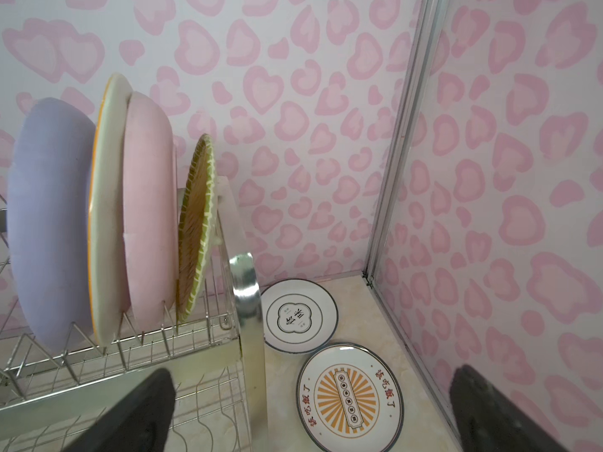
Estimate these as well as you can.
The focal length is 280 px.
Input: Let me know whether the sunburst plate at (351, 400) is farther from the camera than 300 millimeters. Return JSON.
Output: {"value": true}
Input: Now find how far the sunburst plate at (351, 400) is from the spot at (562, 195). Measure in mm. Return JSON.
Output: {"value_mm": 460}
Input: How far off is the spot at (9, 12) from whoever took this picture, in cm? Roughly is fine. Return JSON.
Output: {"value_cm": 40}
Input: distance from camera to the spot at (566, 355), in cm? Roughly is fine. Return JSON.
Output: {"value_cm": 36}
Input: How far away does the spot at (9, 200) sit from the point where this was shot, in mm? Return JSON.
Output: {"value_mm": 169}
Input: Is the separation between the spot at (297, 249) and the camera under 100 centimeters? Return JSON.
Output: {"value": true}
